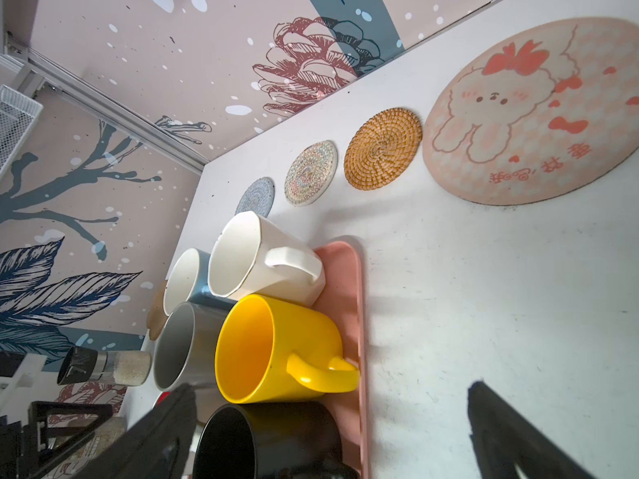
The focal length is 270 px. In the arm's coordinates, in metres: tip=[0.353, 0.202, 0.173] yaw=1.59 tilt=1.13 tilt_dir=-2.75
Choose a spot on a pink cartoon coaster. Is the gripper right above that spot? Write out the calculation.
Pink cartoon coaster: at (553, 105)
Spot straight below the gripper: (461, 402)
Gap right in the image ≈ 0.128 m
Gap up in the image ≈ 0.204 m
Image right, in the arm's axes = (cos(yaw), sin(yaw)) = (cos(1.59), sin(1.59)) = (-0.019, 1.000)
Image up, in the arm's axes = (-sin(yaw), cos(yaw)) = (-1.000, -0.019)
Move = gap right * image right + gap up * image up = 0.128 * (-0.019, 1.000) + 0.204 * (-1.000, -0.019) = (-0.206, 0.124) m
Goal = tip + move = (0.353, 0.202) + (-0.206, 0.124) = (0.147, 0.326) m
Length of the move = sqrt((-0.206)^2 + 0.124^2) = 0.240 m
Lined up (within 0.02 m)? 0.240 >= 0.02, so no
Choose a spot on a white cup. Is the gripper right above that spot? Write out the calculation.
White cup: at (261, 261)
Spot straight below the gripper: (461, 402)
Gap right in the image ≈ -0.114 m
Gap up in the image ≈ 0.103 m
Image right, in the arm's axes = (cos(yaw), sin(yaw)) = (cos(1.59), sin(1.59)) = (-0.019, 1.000)
Image up, in the arm's axes = (-sin(yaw), cos(yaw)) = (-1.000, -0.019)
Move = gap right * image right + gap up * image up = -0.114 * (-0.019, 1.000) + 0.103 * (-1.000, -0.019) = (-0.101, -0.116) m
Goal = tip + move = (0.353, 0.202) + (-0.101, -0.116) = (0.252, 0.086) m
Length of the move = sqrt((-0.101)^2 + (-0.116)^2) = 0.154 m
Lined up (within 0.02 m)? 0.154 >= 0.02, so no
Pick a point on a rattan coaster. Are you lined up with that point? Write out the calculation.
Rattan coaster: at (385, 143)
Spot straight below the gripper: (461, 402)
Gap right in the image ≈ -0.023 m
Gap up in the image ≈ 0.263 m
Image right, in the arm's axes = (cos(yaw), sin(yaw)) = (cos(1.59), sin(1.59)) = (-0.019, 1.000)
Image up, in the arm's axes = (-sin(yaw), cos(yaw)) = (-1.000, -0.019)
Move = gap right * image right + gap up * image up = -0.023 * (-0.019, 1.000) + 0.263 * (-1.000, -0.019) = (-0.263, -0.028) m
Goal = tip + move = (0.353, 0.202) + (-0.263, -0.028) = (0.090, 0.174) m
Length of the move = sqrt((-0.263)^2 + (-0.028)^2) = 0.264 m
Lined up (within 0.02 m)? 0.264 >= 0.02, so no
